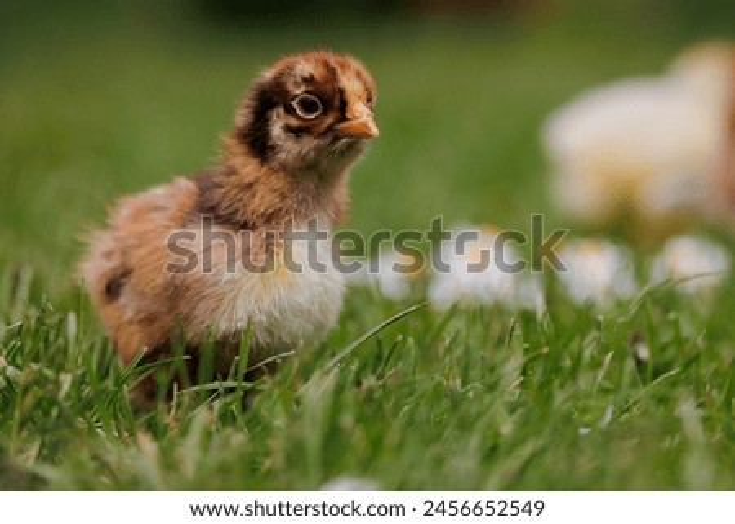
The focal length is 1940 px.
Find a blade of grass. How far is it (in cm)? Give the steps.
Pixel: (373, 333)
Endpoints: (327, 364), (427, 302)
Size in pixels = sqrt((427 - 327)^2 + (364 - 302)^2) = 118 px
True size ≈ 2.8 cm
Depth = focal length * true size / size in pixels = 1940 * 2.8 / 118 = 46.0 cm
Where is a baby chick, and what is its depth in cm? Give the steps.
Pixel: (242, 224)
Endpoints: (128, 361), (366, 71)
Size in pixels = sqrt((366 - 128)^2 + (361 - 71)^2) = 375 px
True size ≈ 9.0 cm
Depth = focal length * true size / size in pixels = 1940 * 9.0 / 375 = 46.6 cm
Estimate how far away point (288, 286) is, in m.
0.455
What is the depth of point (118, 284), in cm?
48.2
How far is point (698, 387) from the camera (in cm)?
48.8
